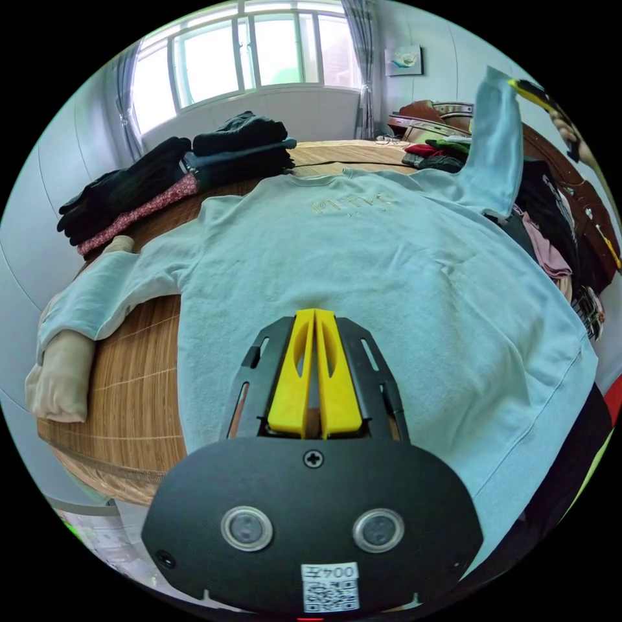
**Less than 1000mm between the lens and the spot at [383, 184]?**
Yes

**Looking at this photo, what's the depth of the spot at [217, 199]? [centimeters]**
37.5cm

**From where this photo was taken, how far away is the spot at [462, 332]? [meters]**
0.178m

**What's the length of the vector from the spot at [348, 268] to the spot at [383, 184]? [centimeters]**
41.3cm

